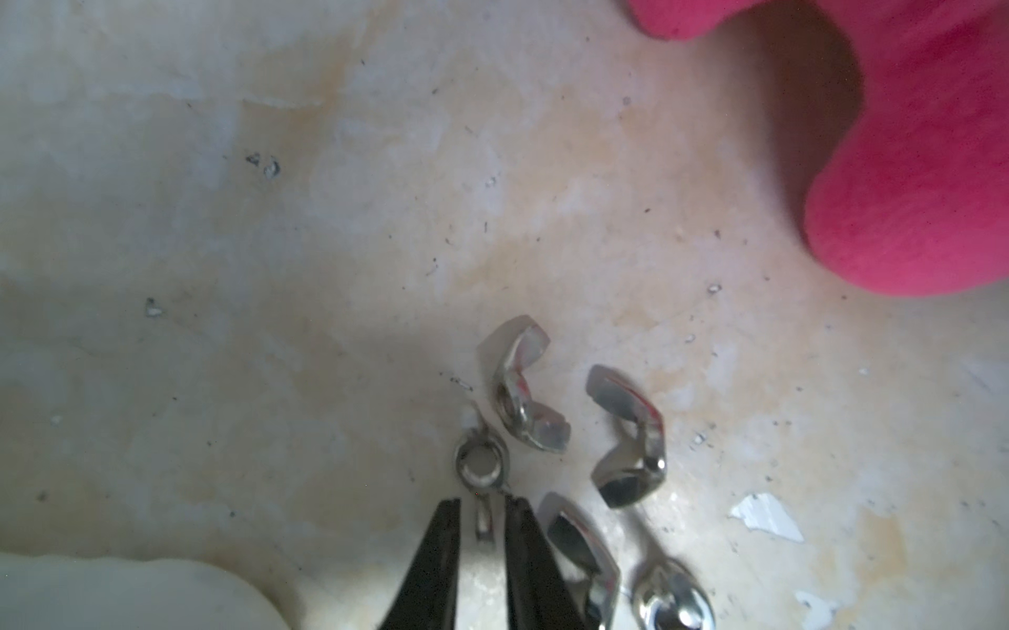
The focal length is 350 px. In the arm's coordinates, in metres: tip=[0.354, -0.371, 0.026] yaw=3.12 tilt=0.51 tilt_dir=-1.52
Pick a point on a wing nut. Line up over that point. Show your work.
Wing nut: pixel (481, 469)
Going straight down, the gripper lands at: (493, 504)
Gap right in the image ≈ -0.003 m
Gap up in the image ≈ 0.010 m
Image right, in the arm's axes = (cos(yaw), sin(yaw)) = (cos(3.12), sin(3.12)) = (-1.000, 0.022)
Image up, in the arm's axes = (-sin(yaw), cos(yaw)) = (-0.022, -1.000)
Move = gap right · image right + gap up · image up = -0.003 · (-1.000, 0.022) + 0.010 · (-0.022, -1.000) = (0.003, -0.010) m
New position = tip + move = (0.354, -0.371) + (0.003, -0.010) = (0.357, -0.381) m
Length of the move = √(0.003² + (-0.010)²) = 0.010 m
Lined up before the move (within 0.02 m)? 0.010 < 0.02, so yes
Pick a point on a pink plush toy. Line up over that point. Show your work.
Pink plush toy: pixel (901, 164)
Going straight down, the gripper lands at: (493, 504)
Gap right in the image ≈ 0.076 m
Gap up in the image ≈ 0.075 m
Image right, in the arm's axes = (cos(yaw), sin(yaw)) = (cos(3.12), sin(3.12)) = (-1.000, 0.022)
Image up, in the arm's axes = (-sin(yaw), cos(yaw)) = (-0.022, -1.000)
Move = gap right · image right + gap up · image up = 0.076 · (-1.000, 0.022) + 0.075 · (-0.022, -1.000) = (-0.078, -0.073) m
New position = tip + move = (0.354, -0.371) + (-0.078, -0.073) = (0.276, -0.444) m
Length of the move = √((-0.078)² + (-0.073)²) = 0.107 m
Lined up before the move (within 0.02 m)? 0.107 ≥ 0.02, so no
